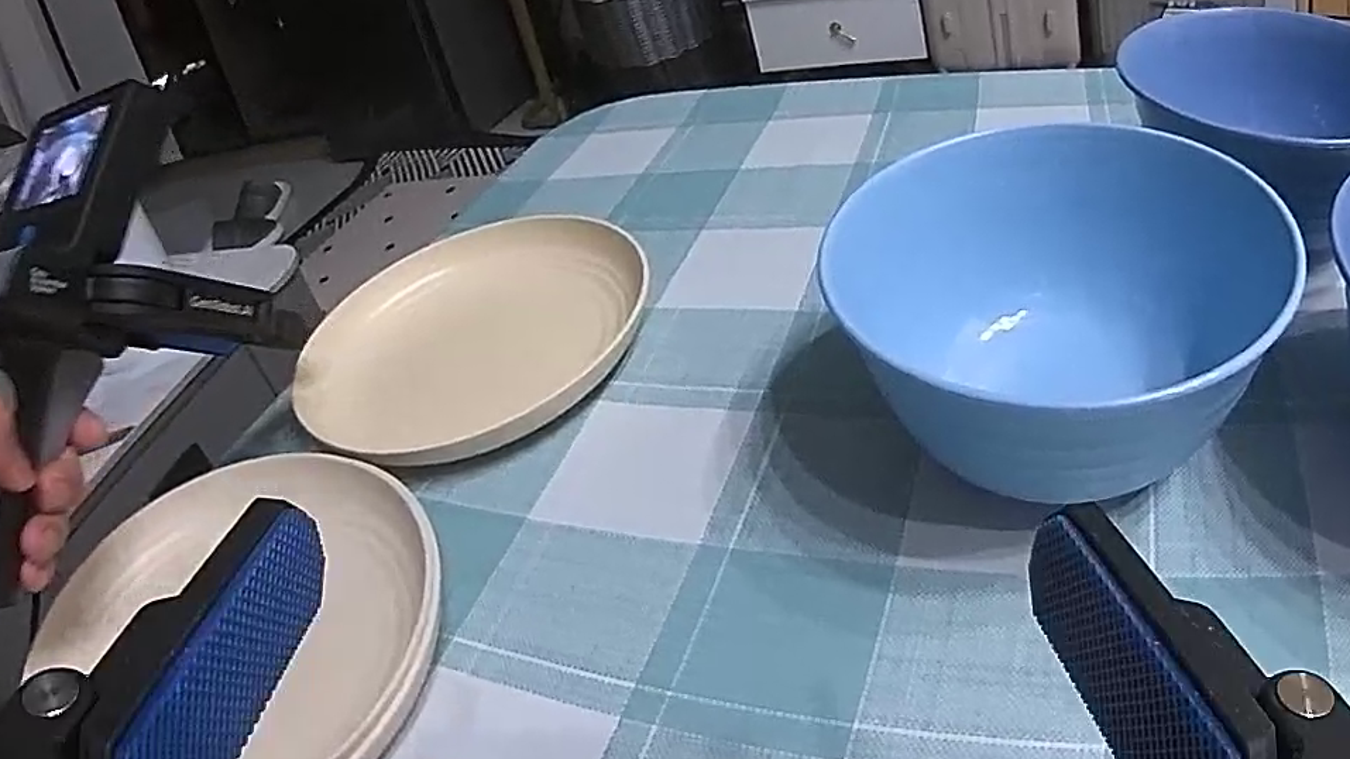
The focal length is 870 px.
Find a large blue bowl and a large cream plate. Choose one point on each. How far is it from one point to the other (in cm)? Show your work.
Large blue bowl: pixel (1062, 302), depth: about 33.4 cm
Large cream plate: pixel (483, 335), depth: about 45.8 cm
Offset in the image plane: about 26.4 cm
Depth offset = 45.8 - 33.4 = 12.4 cm
Distance = sqrt(offset in the image plane^2 + depth offset^2) = sqrt(26.4^2 + 12.4^2) = 29.2 cm
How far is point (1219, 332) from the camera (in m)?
0.270
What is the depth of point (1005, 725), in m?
0.215
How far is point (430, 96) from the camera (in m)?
1.989
